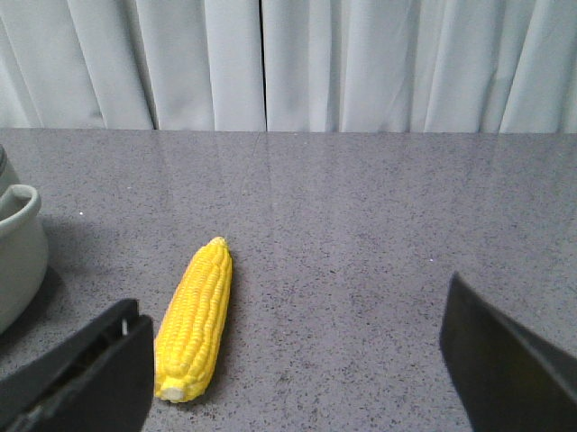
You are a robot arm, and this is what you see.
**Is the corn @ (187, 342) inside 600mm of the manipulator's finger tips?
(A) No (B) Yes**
(B)

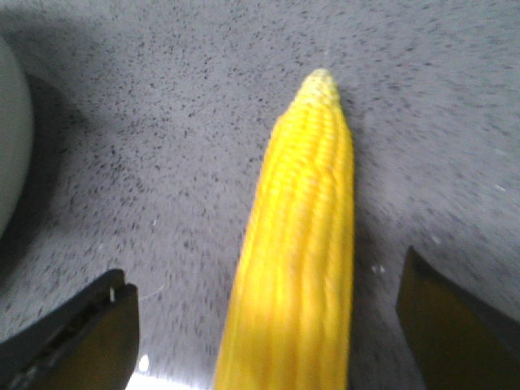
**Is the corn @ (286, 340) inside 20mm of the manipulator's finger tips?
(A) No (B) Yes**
(A)

